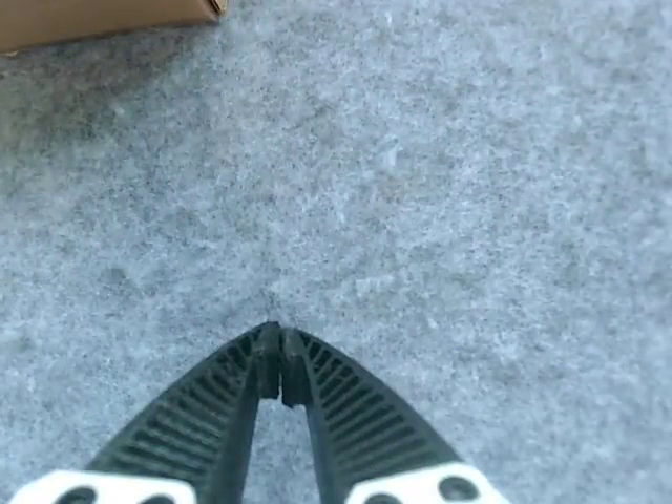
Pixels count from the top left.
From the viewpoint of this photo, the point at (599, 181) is 5 inches away.
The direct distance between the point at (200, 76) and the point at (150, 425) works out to 4 inches.
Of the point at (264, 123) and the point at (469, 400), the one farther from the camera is the point at (264, 123).
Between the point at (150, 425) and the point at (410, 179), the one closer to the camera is the point at (150, 425).
